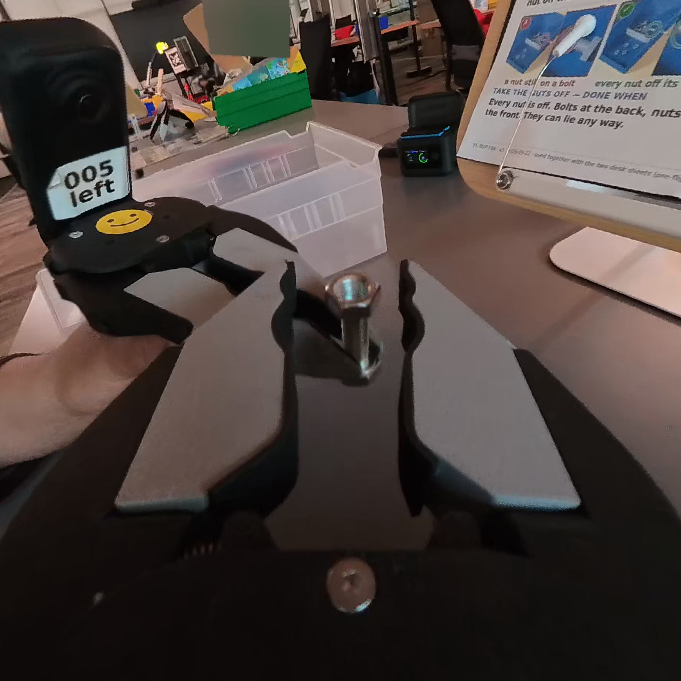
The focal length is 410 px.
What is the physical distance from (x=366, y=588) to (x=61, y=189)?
210 millimetres

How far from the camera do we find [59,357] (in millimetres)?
238

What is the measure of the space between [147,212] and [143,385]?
0.512 ft

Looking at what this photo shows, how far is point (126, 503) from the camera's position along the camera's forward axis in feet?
0.216

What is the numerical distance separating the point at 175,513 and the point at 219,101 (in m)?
1.265

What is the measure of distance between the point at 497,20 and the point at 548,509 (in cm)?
32.4

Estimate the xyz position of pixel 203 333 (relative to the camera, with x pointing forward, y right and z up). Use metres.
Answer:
(0.098, -0.032, 0.002)

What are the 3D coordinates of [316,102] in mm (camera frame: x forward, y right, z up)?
(1234, -76, 762)

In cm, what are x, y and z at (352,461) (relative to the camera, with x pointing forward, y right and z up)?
(23.3, 0.7, -6.4)

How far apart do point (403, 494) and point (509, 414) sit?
0.145 metres

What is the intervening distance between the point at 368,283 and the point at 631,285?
0.766 feet

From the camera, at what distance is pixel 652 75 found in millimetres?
186

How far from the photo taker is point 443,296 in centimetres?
11.2

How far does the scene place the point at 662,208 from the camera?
17.4cm

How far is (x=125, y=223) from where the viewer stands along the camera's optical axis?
0.657 feet

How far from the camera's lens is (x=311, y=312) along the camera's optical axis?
16.7 cm

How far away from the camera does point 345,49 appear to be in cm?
425.7

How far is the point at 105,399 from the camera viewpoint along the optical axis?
0.747 ft
